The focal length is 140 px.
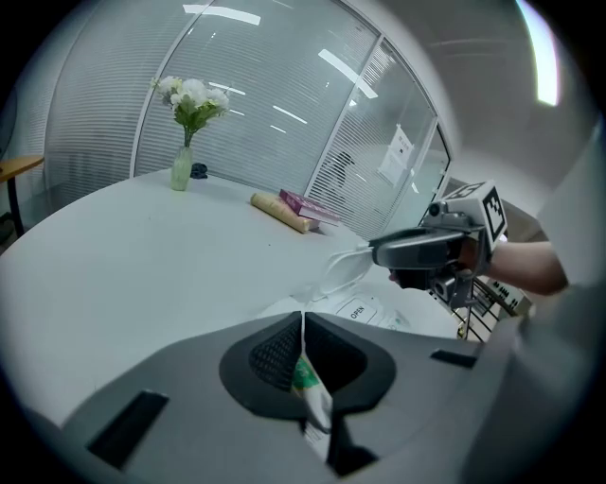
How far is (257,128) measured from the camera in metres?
0.64

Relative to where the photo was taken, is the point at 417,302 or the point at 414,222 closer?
the point at 417,302

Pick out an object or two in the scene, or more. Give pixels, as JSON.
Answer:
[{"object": "translucent lid", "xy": [346, 269]}]

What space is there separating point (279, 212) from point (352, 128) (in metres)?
0.91

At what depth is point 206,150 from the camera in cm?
60.5

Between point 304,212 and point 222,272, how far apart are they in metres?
0.29

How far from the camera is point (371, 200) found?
1.23m

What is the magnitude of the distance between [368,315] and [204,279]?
7.26 inches

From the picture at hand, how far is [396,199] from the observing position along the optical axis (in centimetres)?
137.1

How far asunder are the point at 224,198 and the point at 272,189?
1.592ft

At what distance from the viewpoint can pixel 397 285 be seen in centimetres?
37.7

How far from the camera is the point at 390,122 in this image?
0.87m

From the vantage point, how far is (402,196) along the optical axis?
1.35 metres

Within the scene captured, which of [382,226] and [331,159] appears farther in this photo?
[382,226]

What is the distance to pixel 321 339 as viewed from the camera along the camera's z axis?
0.08 metres

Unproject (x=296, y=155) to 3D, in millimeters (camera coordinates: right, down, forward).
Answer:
(-36, -538, 800)

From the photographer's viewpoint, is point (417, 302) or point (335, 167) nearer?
point (417, 302)

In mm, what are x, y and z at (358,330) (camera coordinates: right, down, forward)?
(31, 50, 70)
